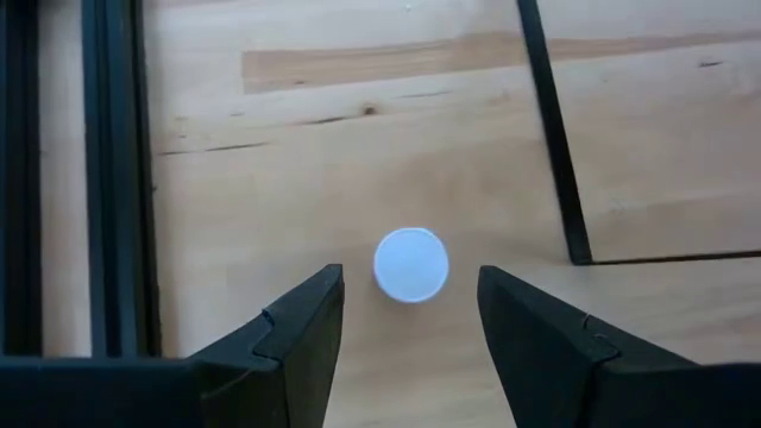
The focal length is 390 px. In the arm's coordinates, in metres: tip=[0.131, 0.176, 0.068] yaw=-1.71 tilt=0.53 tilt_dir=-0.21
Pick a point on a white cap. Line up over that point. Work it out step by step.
White cap: pixel (410, 263)
Spot straight below the gripper: (409, 285)
Error right in the image ≈ 0.000 m
Error up in the image ≈ 0.008 m
Image right, in the arm's axes = (cos(yaw), sin(yaw)) = (cos(-1.71), sin(-1.71)) = (-0.139, -0.990)
Image up, in the arm's axes = (-sin(yaw), cos(yaw)) = (0.990, -0.139)
Move = error right × image right + error up × image up = 0.000 × (-0.139, -0.990) + 0.008 × (0.990, -0.139) = (0.008, -0.001) m
Target = tip + move = (0.131, 0.176) + (0.008, -0.001) = (0.139, 0.175) m
Length of the move = √(0.008² + (-0.001)²) = 0.008 m
Lined up to begin with (within 0.02 m)? 0.008 < 0.02, so yes
